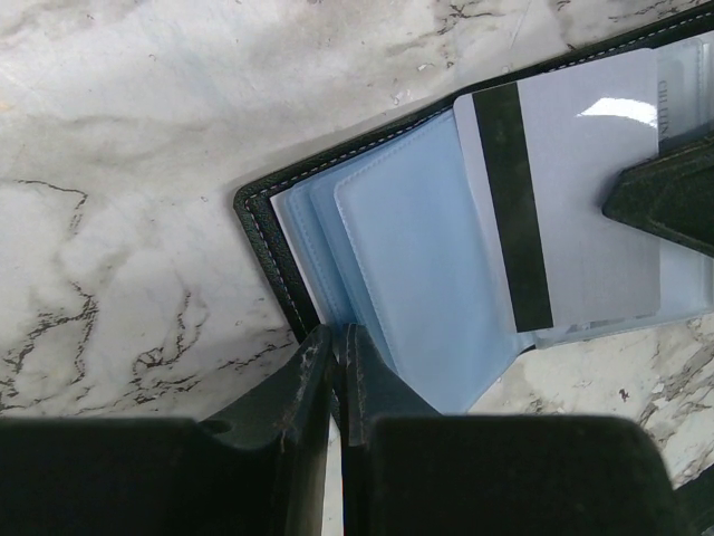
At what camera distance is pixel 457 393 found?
166mm

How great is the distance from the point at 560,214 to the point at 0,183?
15.4 cm

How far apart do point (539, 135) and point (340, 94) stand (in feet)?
0.202

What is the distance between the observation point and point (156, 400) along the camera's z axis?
0.455 ft

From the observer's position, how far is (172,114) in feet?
0.396

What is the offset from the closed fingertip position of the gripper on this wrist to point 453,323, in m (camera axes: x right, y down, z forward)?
(0.037, -0.002, 0.009)

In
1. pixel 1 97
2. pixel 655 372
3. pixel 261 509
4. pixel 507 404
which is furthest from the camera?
pixel 655 372

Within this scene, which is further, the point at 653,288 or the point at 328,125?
the point at 653,288

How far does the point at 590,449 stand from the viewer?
0.033m

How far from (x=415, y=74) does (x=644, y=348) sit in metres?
0.175

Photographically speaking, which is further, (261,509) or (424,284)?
(424,284)

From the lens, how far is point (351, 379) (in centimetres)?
10.0

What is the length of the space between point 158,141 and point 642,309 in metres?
0.163

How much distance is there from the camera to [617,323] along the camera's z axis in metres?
0.169

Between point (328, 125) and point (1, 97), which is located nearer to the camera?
point (1, 97)

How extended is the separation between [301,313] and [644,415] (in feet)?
0.663

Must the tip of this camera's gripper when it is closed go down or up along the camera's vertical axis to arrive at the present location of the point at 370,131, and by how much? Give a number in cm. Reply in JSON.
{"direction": "up", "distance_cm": 6.1}

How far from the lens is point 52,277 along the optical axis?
0.393ft

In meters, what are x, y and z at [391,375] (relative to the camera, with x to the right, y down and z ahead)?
(0.007, 0.022, 0.101)

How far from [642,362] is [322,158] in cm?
19.1

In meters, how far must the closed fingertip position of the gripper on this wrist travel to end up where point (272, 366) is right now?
0.024

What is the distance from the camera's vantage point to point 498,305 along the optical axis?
16.8 cm

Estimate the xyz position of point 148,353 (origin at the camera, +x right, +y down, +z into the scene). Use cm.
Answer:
(-5.8, 2.4, 13.4)

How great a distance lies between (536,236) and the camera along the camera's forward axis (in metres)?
0.159

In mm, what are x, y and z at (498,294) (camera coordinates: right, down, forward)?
(49, 9, 167)

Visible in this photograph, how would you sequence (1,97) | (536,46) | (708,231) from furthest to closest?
(536,46) > (708,231) > (1,97)

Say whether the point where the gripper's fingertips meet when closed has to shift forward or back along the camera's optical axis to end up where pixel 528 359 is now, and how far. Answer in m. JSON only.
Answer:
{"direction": "forward", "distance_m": 0.048}
